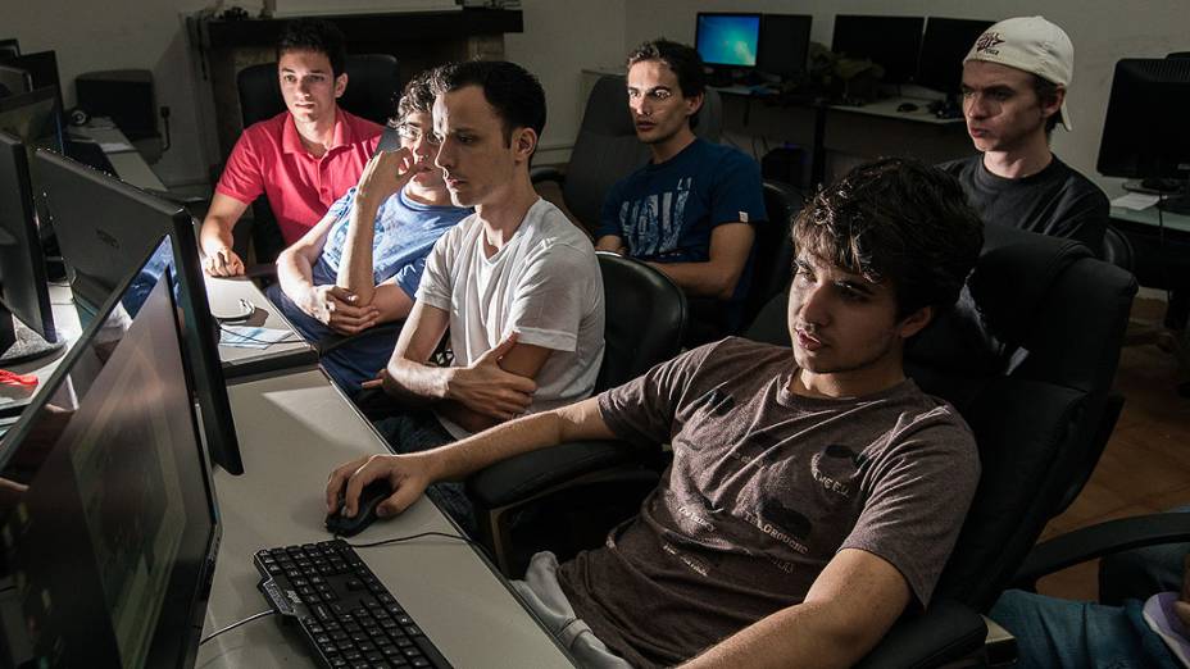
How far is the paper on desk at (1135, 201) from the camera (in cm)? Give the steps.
Endpoints: (1111, 203), (1159, 199)
True size ≈ 15.9 cm
Size in pixels = √((1159 - 1111)² + (203 - 199)²) = 48 px
Focal length ≈ 1000 px
Depth = focal length · true size / size in pixels = 1000 · 15.9 / 48 = 331.2 cm
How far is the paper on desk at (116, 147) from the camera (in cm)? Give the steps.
Endpoints: (100, 148), (135, 148)
True size ≈ 13.9 cm
Size in pixels = 135 - 100 = 35 px
Depth = focal length · true size / size in pixels = 1000 · 13.9 / 35 = 397.1 cm
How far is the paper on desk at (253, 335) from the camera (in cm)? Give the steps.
Endpoints: (220, 331), (295, 335)
True size ≈ 15.6 cm
Size in pixels = √((295 - 220)² + (335 - 331)²) = 75 px
Depth = focal length · true size / size in pixels = 1000 · 15.6 / 75 = 208.0 cm
